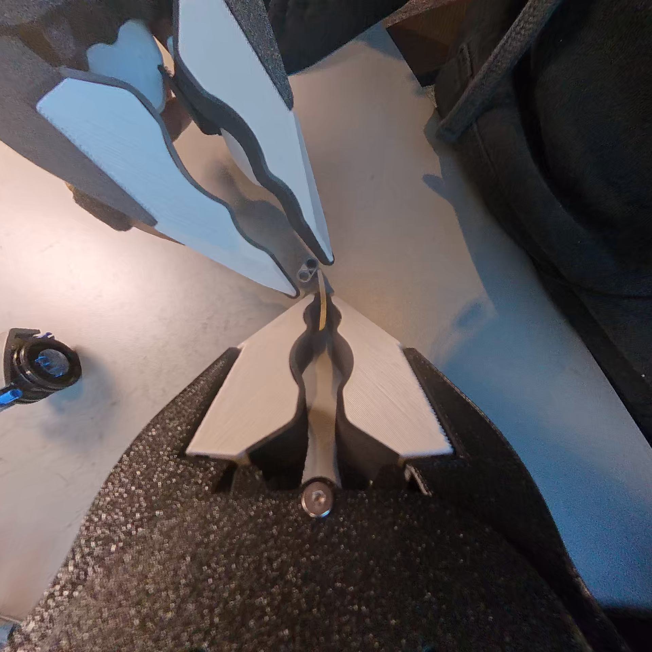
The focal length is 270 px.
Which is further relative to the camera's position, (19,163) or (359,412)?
(19,163)

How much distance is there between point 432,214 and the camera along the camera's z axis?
17.5 centimetres

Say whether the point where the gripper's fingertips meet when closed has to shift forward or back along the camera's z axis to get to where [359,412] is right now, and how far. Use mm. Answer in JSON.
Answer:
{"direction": "back", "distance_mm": 79}

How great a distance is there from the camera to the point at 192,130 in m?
0.214

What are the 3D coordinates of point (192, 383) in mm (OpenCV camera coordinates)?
(-41, 17, 83)

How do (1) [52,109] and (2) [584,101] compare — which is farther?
(2) [584,101]

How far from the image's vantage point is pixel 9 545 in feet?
0.456

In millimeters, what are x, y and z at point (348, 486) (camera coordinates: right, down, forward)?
(11, 79, 134)

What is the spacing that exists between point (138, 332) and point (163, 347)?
0.021 meters

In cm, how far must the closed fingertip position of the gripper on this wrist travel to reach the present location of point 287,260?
4.3

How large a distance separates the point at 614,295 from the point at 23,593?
0.305m

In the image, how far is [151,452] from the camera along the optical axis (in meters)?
0.064

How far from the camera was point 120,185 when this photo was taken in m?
0.091

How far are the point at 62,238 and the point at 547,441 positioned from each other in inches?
12.74

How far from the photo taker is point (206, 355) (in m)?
0.161

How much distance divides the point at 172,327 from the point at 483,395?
0.592 feet

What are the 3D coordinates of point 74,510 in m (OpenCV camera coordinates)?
(-0.130, 0.096, 0.141)

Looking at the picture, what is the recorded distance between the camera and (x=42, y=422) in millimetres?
157

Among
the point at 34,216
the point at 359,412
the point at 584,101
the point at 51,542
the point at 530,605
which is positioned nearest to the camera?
the point at 530,605

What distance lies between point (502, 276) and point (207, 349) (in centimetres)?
17.8

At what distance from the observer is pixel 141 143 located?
0.296ft

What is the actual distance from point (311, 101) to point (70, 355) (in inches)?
9.55

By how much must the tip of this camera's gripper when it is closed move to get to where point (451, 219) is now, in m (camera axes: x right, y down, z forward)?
(0.079, -0.053, 0.020)

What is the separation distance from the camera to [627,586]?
0.114 metres

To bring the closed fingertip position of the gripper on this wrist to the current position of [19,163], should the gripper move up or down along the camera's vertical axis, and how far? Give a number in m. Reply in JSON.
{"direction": "up", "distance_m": 0.116}

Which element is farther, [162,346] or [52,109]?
[162,346]

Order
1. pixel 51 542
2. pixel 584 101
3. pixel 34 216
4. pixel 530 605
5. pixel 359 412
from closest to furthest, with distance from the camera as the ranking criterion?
pixel 530 605
pixel 359 412
pixel 584 101
pixel 51 542
pixel 34 216
